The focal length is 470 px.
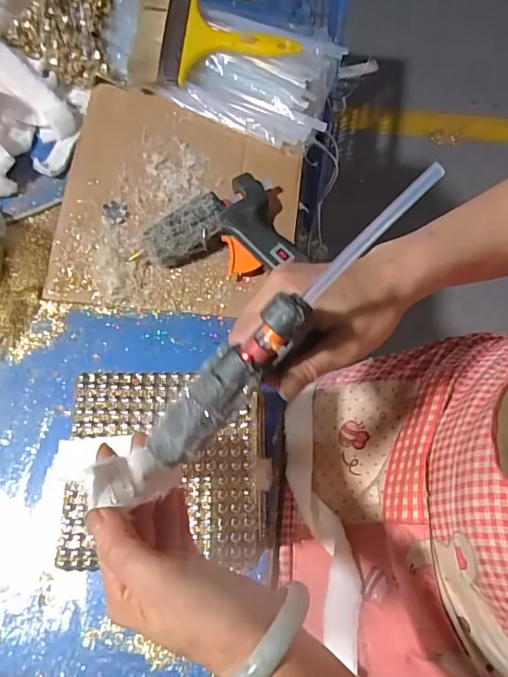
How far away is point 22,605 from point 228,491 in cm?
28.7

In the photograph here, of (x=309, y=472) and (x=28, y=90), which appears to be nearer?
(x=309, y=472)

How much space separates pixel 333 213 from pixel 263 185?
0.815 meters

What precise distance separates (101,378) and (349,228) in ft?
3.698

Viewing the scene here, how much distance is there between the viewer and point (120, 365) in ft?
1.840

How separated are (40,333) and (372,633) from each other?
0.479 m

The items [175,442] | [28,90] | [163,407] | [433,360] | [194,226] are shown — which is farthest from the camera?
[28,90]

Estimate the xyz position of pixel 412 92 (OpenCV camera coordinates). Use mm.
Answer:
(670, -1028, 1986)

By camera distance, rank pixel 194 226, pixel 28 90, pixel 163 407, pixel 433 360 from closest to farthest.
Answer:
pixel 163 407
pixel 433 360
pixel 194 226
pixel 28 90

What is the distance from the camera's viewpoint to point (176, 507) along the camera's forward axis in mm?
306

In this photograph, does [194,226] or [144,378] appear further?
[194,226]

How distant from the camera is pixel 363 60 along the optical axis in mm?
1648

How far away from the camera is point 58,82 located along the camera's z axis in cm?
66.3

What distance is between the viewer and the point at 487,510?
0.339 m

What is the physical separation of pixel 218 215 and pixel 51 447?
1.061 ft

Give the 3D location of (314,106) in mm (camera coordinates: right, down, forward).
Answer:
(84, -311, 645)

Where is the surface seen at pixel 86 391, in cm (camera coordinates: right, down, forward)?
(-13.4, 4.4, 39.2)

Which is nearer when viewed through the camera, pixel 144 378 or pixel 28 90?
pixel 144 378

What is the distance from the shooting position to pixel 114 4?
67.0 centimetres

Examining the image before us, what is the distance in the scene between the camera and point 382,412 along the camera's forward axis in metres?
0.487

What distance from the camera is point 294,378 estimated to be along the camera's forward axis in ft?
0.880

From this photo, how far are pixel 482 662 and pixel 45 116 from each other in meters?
0.777

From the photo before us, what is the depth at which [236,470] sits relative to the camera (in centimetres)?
36.7
